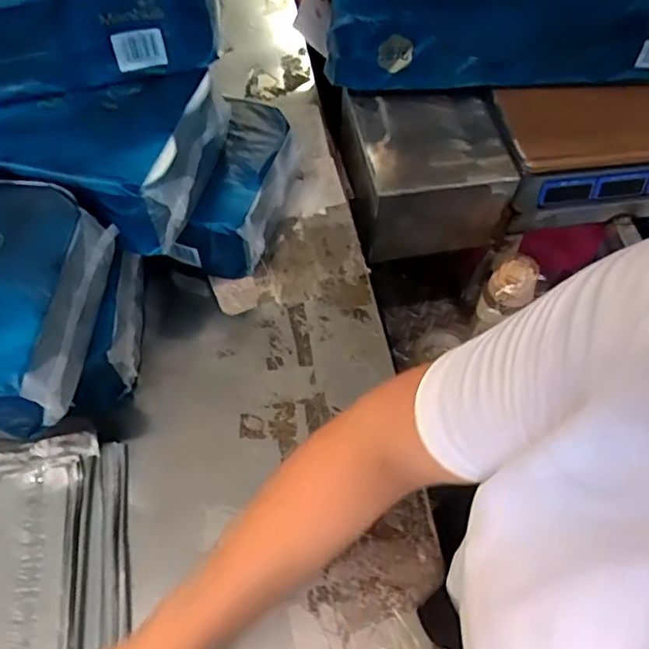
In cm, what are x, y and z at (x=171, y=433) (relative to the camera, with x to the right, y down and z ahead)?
(-17.6, 12.6, 67.8)

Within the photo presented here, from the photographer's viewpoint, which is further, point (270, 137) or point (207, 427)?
point (270, 137)

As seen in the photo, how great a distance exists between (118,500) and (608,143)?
90.1cm

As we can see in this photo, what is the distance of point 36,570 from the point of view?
58.2cm

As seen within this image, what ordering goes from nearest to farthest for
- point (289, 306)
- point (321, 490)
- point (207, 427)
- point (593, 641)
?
point (593, 641) → point (321, 490) → point (207, 427) → point (289, 306)

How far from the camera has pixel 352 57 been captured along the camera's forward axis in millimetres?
813

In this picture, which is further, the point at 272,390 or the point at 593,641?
the point at 272,390

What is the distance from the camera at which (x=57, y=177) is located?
575 millimetres

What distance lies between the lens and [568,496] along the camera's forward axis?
0.259m

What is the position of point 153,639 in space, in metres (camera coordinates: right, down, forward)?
(-0.110, 0.203, 0.380)

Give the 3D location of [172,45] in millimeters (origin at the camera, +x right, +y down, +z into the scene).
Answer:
(-160, -293, 620)

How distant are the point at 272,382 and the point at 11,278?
303 mm

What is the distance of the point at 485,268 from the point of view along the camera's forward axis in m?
0.985

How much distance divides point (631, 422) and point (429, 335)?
83.6cm

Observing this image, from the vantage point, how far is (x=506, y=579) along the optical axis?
0.296 meters

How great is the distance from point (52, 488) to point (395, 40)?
68.6 cm

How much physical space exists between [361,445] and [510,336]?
0.437 feet

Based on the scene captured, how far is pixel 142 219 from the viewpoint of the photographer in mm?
613

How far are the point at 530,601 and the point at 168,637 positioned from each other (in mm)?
234

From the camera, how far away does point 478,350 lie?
1.075 feet

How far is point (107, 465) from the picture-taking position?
63.8 cm

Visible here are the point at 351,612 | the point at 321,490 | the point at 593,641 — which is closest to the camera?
the point at 593,641
